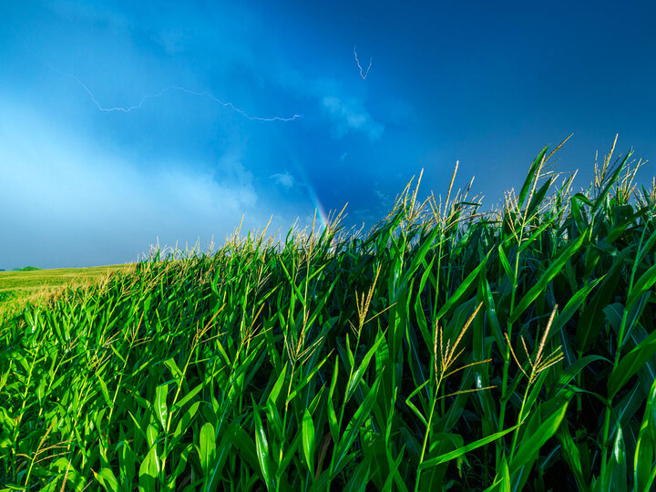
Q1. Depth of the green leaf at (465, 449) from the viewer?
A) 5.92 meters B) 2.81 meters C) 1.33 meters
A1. C) 1.33 meters

